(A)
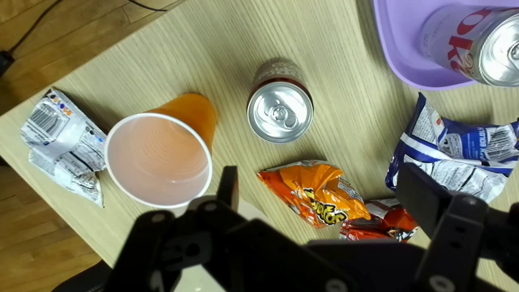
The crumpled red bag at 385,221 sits 33.9 cm from the camera.
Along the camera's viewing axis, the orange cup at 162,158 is 31.2 cm out.
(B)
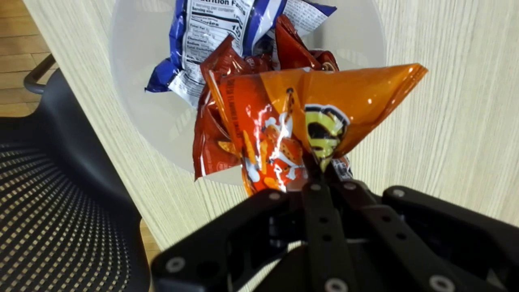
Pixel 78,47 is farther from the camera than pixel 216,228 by 19.2 cm.
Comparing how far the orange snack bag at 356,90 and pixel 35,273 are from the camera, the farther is pixel 35,273.
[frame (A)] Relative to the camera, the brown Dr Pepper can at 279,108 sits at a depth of 24.2 cm.
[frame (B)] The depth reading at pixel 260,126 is 15.5 cm.
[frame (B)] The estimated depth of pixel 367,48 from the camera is 22.5 cm.
